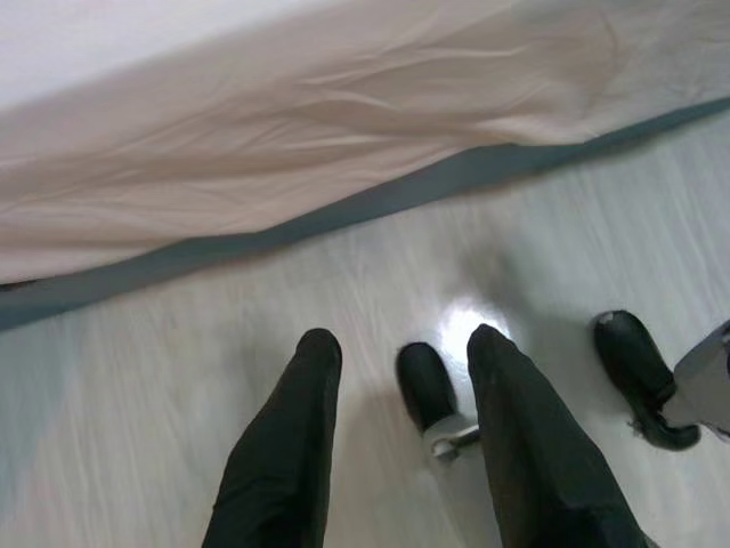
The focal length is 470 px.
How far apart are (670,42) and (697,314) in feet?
1.35

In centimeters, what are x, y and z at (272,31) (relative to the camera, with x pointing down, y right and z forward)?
(-12.2, -4.8, 23.0)

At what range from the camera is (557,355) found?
1.923 feet

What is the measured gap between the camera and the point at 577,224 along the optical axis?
2.030ft

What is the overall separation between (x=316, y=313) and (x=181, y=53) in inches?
16.96

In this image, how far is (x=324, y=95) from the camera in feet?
0.90

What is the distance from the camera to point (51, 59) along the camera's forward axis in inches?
8.66

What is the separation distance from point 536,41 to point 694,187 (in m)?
0.48

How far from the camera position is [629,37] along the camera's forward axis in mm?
294

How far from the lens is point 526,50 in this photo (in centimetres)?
28.3

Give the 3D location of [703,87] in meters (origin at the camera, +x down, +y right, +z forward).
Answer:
(-0.154, 0.276, 0.376)

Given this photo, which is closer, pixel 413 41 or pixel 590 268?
pixel 413 41

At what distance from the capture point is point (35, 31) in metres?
0.22

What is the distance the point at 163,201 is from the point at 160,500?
1.544ft

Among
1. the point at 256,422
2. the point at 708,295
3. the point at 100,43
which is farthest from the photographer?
the point at 708,295

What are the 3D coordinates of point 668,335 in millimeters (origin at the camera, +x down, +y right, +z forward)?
(78, 386, 588)

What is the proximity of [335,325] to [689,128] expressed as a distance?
1.819ft

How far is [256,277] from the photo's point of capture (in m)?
0.65

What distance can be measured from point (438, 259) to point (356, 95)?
1.197 ft

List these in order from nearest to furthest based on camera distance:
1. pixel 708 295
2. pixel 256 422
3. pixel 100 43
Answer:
1. pixel 256 422
2. pixel 100 43
3. pixel 708 295

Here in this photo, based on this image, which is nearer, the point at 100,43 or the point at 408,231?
the point at 100,43

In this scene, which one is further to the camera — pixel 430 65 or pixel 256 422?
pixel 430 65

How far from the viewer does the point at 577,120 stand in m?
0.38
